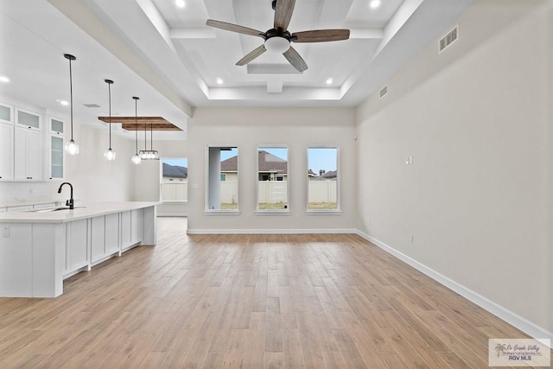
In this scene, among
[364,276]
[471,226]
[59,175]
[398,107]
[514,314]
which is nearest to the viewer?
[514,314]

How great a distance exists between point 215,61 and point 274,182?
329 centimetres

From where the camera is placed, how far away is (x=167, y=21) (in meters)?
3.71

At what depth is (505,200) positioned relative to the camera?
2564 millimetres

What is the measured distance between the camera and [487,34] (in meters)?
2.79

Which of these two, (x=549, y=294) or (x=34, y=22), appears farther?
(x=34, y=22)

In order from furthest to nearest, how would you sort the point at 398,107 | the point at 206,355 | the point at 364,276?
the point at 398,107 > the point at 364,276 > the point at 206,355

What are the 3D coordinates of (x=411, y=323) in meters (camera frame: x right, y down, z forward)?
(1.19, 1.23, 2.49)

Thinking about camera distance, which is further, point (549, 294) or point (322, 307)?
point (322, 307)

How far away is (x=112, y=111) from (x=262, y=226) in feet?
15.4

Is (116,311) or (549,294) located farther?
(116,311)

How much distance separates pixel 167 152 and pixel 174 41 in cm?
734

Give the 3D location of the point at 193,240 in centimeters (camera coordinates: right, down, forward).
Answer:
(-181, 123, 621)

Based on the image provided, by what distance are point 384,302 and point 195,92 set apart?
5155 millimetres

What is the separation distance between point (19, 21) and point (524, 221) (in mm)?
5058

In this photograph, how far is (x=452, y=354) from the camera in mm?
2027

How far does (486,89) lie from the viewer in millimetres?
2803

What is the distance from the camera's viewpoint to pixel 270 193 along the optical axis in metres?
7.22

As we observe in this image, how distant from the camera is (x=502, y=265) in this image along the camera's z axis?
2.59 metres

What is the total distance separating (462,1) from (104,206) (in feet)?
18.3

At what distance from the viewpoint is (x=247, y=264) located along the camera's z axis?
4.37 metres

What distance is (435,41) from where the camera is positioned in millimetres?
3678

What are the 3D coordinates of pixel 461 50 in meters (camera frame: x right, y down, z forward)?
(2.08, -1.50, 3.17)
